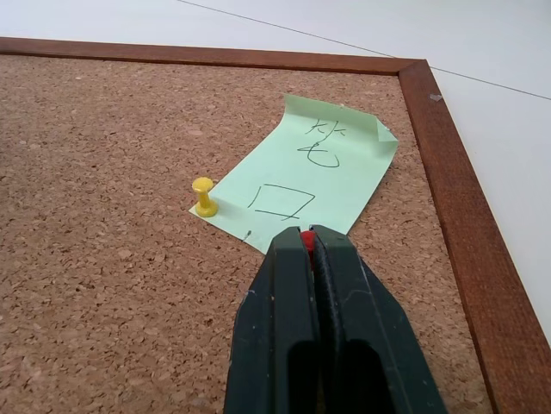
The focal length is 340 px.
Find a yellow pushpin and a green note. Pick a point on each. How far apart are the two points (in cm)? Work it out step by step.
Yellow pushpin: at (204, 196), depth ≈ 10.9 cm
Green note: at (311, 176), depth ≈ 12.8 cm
Gap across the image ≈ 3.8 cm
Depth gap = 12.8 − 10.9 = 1.9 cm
Distance = √(gap across the image² + depth gap²) = √(3.8² + 1.9²) = 4.2 cm
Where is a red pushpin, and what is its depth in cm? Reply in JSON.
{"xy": [305, 237], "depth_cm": 9.3}
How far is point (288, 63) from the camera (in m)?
0.186
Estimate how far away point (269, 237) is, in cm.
10.9
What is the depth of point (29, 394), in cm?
7.7
